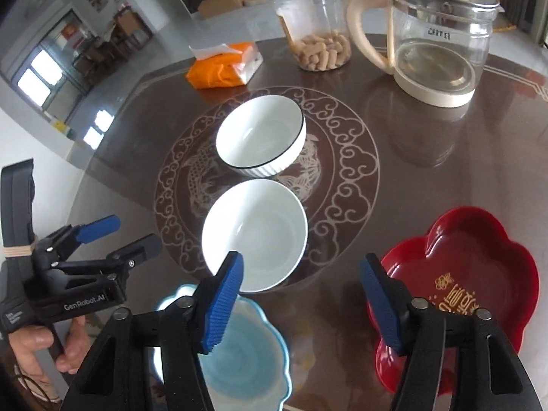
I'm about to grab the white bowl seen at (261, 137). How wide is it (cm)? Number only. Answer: 11.0
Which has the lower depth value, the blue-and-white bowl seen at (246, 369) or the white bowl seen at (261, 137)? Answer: blue-and-white bowl
